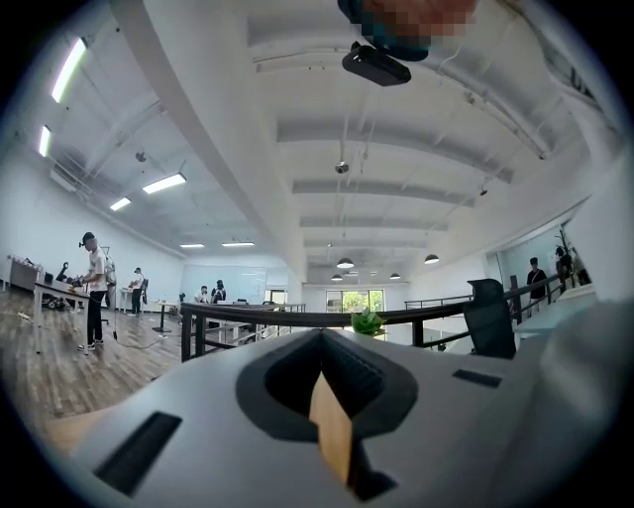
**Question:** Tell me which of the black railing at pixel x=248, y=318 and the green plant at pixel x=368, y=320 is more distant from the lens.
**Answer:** The black railing.

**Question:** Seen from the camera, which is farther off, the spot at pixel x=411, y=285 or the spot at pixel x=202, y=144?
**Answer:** The spot at pixel x=411, y=285.

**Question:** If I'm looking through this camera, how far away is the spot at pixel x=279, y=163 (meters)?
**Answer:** Approx. 2.53m.

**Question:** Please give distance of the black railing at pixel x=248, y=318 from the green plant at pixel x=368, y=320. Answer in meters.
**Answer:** Approx. 0.70m.

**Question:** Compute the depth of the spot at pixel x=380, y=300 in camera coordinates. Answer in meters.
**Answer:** Approx. 6.42m.

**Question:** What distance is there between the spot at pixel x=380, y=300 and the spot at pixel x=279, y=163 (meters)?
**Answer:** Approx. 6.57m.

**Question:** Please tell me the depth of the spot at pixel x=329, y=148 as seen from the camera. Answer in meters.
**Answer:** Approx. 2.42m.

